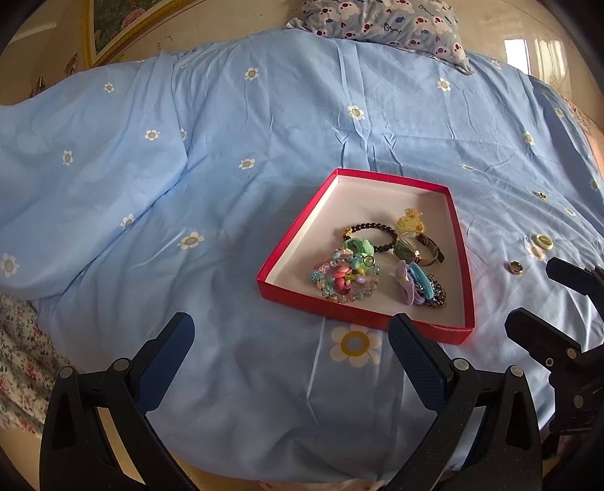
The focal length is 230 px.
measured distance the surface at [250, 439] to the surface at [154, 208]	556 millimeters
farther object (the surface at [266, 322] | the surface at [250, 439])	the surface at [266, 322]
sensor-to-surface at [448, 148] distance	479 millimeters
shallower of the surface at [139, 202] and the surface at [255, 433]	the surface at [255, 433]
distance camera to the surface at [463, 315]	171 millimeters
